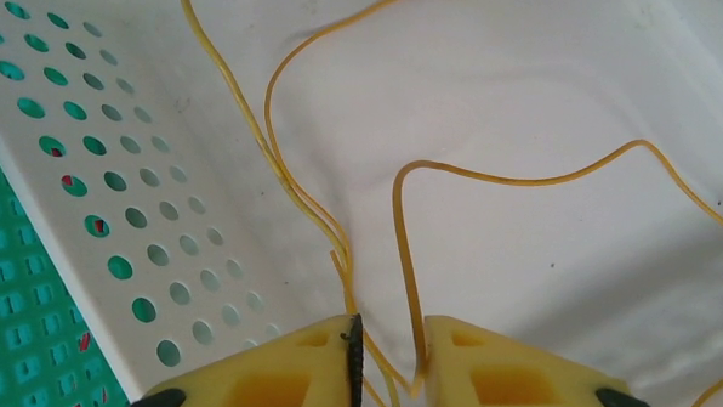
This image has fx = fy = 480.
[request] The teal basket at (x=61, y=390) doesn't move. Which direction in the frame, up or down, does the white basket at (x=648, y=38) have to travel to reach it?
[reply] down
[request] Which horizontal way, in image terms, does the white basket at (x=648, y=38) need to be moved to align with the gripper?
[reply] left
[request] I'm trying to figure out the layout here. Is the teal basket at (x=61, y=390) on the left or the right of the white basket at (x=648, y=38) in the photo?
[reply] left
